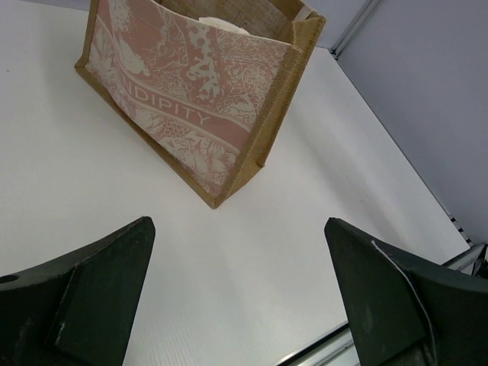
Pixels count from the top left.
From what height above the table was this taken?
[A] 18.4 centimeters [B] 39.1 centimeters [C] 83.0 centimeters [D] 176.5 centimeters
[B]
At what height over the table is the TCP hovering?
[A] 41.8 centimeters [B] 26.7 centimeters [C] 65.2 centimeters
[B]
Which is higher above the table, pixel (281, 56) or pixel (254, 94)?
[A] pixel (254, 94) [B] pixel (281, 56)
[B]
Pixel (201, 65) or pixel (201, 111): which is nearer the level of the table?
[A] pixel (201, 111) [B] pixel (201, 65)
[A]
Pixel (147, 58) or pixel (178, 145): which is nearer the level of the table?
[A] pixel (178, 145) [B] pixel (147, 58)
[A]
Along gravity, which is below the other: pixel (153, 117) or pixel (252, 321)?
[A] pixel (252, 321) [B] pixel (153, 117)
[A]
